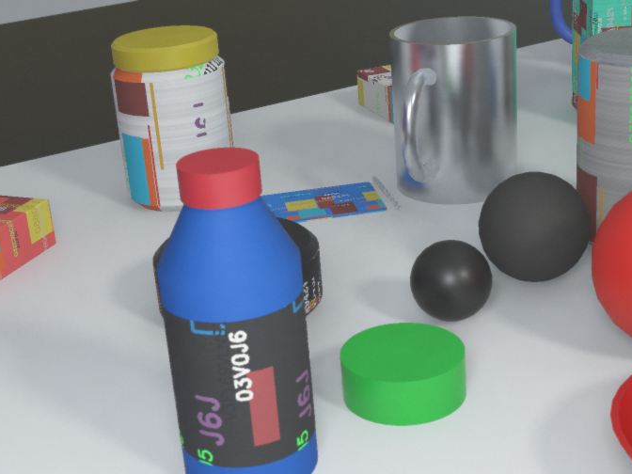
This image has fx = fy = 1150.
The depth of the jar at (167, 106) is 70 centimetres.
The card at (325, 202) sits 72 centimetres from the camera.
Given the point at (55, 215) and the cylinder at (403, 373), the farther one from the lens is the point at (55, 215).
Measured from the camera, the point at (590, 289) is 58 centimetres away.
